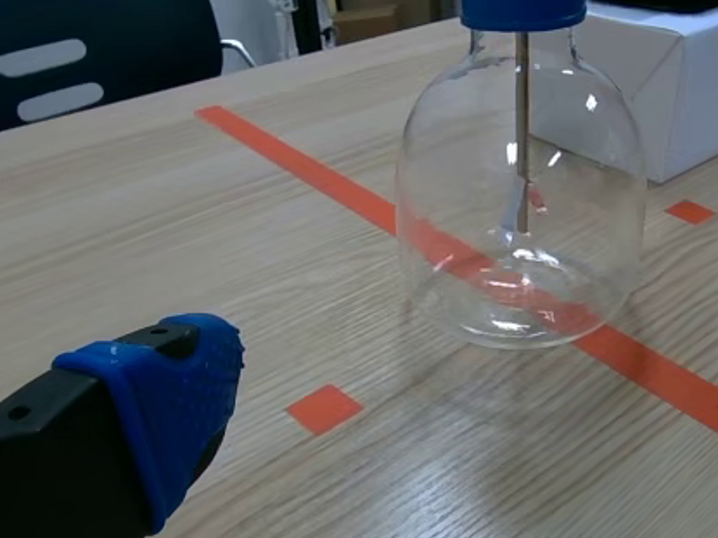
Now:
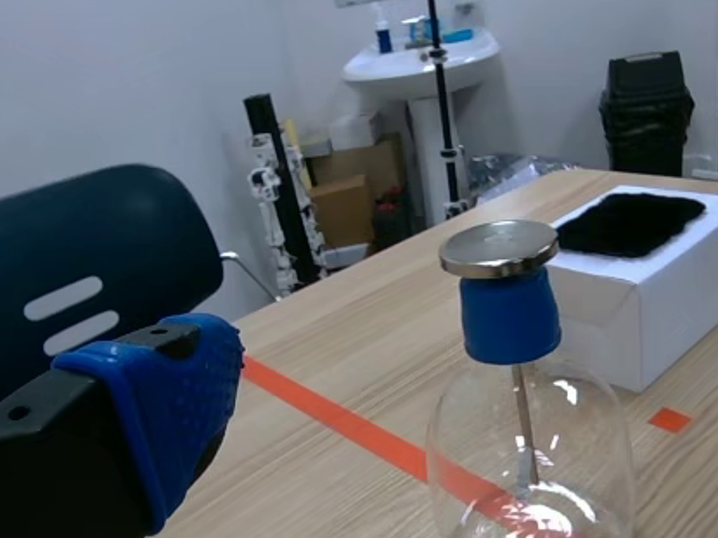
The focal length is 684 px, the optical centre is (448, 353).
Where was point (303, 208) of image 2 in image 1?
[324, 29]
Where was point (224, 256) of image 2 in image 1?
[225, 43]
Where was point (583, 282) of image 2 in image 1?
[619, 34]
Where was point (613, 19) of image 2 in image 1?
out of view
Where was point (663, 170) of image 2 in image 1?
out of view
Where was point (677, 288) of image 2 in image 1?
out of view
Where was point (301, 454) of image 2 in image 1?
[263, 198]
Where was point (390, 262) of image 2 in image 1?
[401, 42]
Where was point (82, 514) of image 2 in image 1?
on the gripper
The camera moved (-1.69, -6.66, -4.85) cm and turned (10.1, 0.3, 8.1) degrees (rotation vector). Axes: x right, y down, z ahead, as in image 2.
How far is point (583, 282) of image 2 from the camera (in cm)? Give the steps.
In image 1: (619, 34)
Lens distortion: small
With the camera's turn undone = (619, 34) rotated by (-10.1, -0.3, -8.1) degrees = (569, 152)
Parallax in y = 152 - 282 = -130 px
Pixels from centre = 152 - 353 = -201 px
Depth = (focal length · move down - pixels from centre · move ahead) / parallax = (684 · (-6.66) - (-201) · (-4.85)) / (-130) = (-4555.44 - 974.85) / (-130) = -5530.29 / (-130) = 42.5 cm
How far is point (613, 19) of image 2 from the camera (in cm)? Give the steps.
In image 1: out of view, so can't triangulate
Depth by eye ≈ 247.1 cm
